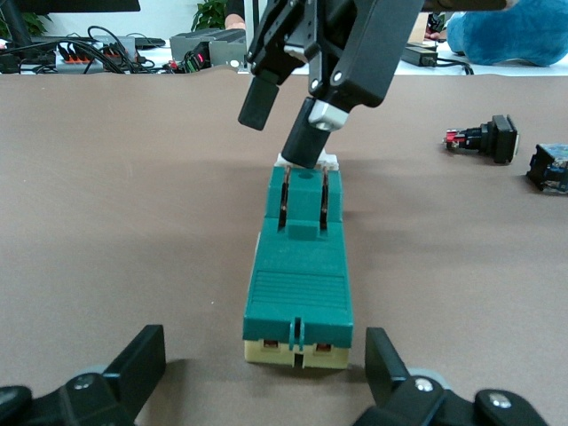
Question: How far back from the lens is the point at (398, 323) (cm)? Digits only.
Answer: 17

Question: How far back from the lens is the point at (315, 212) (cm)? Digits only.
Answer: 18

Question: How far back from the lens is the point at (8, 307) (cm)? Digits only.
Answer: 17

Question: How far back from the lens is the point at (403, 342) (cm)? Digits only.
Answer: 16

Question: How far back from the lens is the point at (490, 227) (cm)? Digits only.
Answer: 24

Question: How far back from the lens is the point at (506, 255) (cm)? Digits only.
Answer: 21

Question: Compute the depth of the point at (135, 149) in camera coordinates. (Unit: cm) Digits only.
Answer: 35

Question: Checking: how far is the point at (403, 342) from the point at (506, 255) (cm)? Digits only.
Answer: 10

